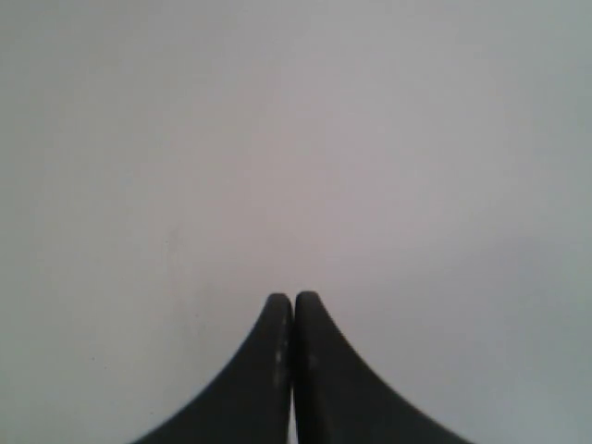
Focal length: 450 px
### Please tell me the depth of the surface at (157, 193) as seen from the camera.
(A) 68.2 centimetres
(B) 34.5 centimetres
(B)

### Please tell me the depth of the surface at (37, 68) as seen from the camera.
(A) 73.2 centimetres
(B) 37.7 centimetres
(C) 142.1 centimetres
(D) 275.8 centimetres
(B)

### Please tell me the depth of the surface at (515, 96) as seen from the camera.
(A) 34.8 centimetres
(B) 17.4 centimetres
(A)

